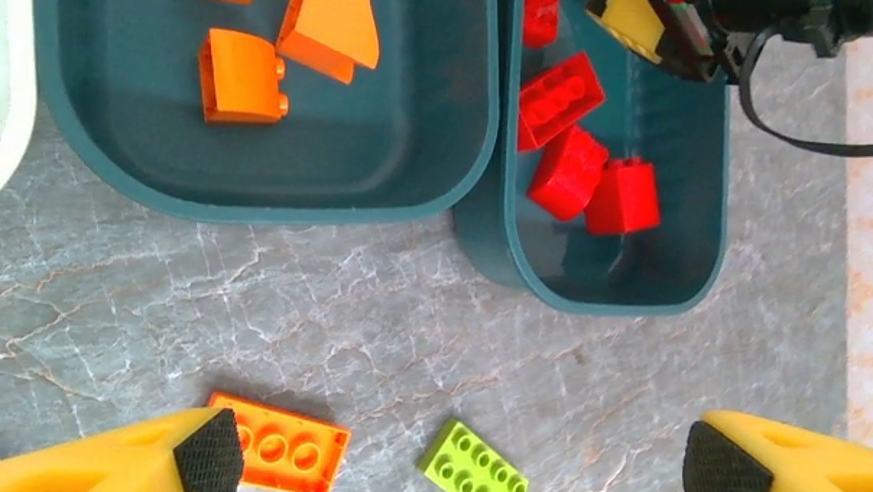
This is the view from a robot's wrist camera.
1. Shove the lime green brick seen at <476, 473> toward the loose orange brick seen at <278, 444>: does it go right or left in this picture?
left
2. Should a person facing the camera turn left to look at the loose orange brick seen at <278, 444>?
no
